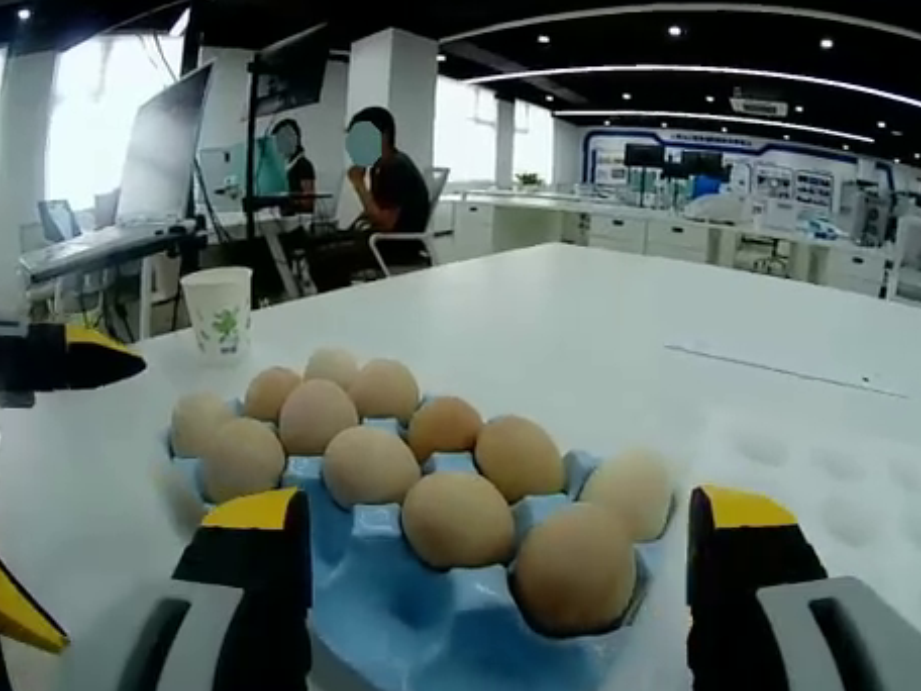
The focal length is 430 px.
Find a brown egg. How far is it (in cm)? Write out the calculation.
Position in the image: (516, 453)
Edges: (477, 466), (556, 448)
Span in the image = √((556 − 477)² + (466 − 448)²) = 81 px
Physical span ≈ 3.5 cm
Distance = focal length × physical span ÷ span in the image = 430 × 3.5 ÷ 81 = 18.6 cm
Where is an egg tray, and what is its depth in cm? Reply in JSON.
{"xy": [443, 643], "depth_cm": 9.9}
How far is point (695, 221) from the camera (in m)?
2.373
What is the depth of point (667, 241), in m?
2.451
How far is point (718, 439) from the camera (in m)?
0.202
